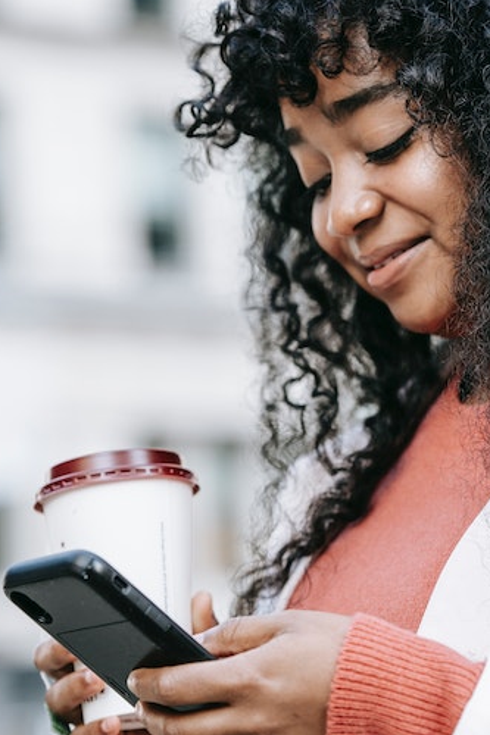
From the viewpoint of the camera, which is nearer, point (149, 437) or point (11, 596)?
point (11, 596)

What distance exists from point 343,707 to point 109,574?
25 cm

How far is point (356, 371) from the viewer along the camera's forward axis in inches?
95.9

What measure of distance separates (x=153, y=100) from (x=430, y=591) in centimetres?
1937

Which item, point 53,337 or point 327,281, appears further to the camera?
point 53,337

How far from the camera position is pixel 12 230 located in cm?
2009

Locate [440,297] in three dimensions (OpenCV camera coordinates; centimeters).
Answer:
(23, -8, 194)

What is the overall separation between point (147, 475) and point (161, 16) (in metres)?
19.8

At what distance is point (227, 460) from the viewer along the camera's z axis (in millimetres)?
20709

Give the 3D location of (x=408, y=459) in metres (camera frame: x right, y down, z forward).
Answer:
(0.21, 0.12, 2.16)

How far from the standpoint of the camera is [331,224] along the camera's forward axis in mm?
1946

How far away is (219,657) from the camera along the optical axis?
5.31ft

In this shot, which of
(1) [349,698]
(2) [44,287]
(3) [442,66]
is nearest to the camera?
(1) [349,698]

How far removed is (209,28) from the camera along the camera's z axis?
2179 millimetres

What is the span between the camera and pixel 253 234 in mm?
2541

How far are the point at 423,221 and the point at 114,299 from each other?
724 inches

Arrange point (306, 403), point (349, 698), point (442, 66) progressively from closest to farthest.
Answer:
point (349, 698)
point (442, 66)
point (306, 403)

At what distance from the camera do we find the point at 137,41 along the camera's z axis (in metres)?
20.7

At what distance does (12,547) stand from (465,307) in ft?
58.1

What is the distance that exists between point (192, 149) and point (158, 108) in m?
18.5

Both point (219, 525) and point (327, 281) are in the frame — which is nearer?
point (327, 281)

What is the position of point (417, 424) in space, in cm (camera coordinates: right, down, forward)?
(24, 8, 228)

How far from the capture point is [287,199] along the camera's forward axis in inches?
95.9
